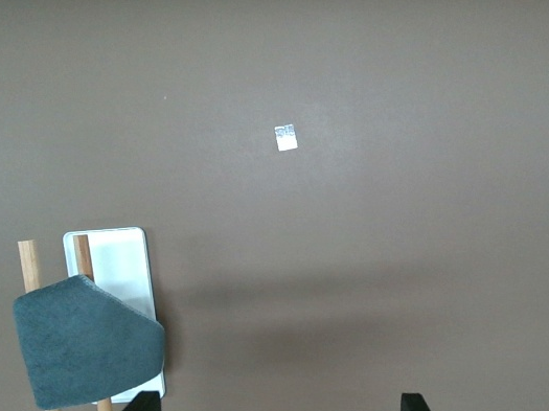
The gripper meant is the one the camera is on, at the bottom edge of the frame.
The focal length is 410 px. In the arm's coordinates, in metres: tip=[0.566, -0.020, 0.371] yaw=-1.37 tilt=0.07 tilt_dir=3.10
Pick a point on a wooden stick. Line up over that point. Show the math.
Wooden stick: at (27, 247)
Where the gripper would land: (305, 250)
Error right in the picture ≈ -0.281 m
Error up in the picture ≈ 0.030 m
Picture right, in the arm's axes = (cos(yaw), sin(yaw)) = (cos(-1.37), sin(-1.37)) = (0.199, -0.980)
Picture up, in the arm's axes = (-sin(yaw), cos(yaw)) = (0.980, 0.199)
Move = error right · picture right + error up · picture up = -0.281 · (0.199, -0.980) + 0.030 · (0.980, 0.199) = (-0.027, 0.281) m
Target = tip + move = (0.566, -0.020) + (-0.027, 0.281) = (0.539, 0.261) m
Distance to move = √((-0.027)² + 0.281²) = 0.282 m
Lined up already (within 0.02 m)? 0.282 ≥ 0.02, so no
